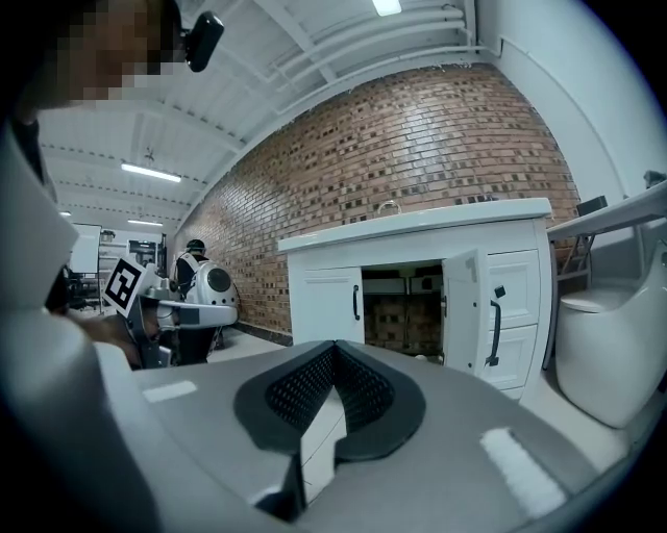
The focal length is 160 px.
[request] How far is the open door seen at <465, 318> from me, looking through this camera? No need to be exact.
[reply] 23cm.
[request] From the open door seen at <465, 318>, how far is the spot at pixel <290, 386>? No need to be exact.
[reply] 31cm.
[request] depth of the spot at pixel <221, 200>
No need to be exact.
[reply] 218cm.
[request] What is the depth value of the spot at pixel <260, 295>? No need to be exact.
[reply] 158cm.
